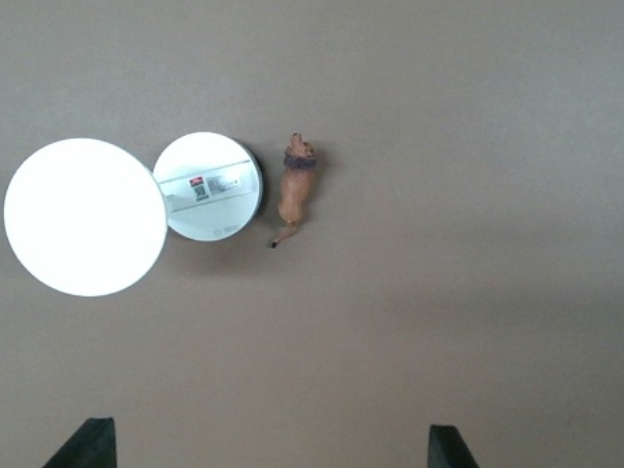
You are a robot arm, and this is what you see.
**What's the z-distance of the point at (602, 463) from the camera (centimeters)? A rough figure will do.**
64 centimeters.

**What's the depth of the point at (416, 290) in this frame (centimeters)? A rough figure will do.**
62 centimeters.

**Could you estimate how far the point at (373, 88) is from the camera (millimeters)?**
594 millimeters.

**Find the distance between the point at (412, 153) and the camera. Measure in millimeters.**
602 millimeters.

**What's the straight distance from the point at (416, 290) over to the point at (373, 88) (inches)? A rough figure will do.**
9 inches.

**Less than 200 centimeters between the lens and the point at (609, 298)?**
Yes.

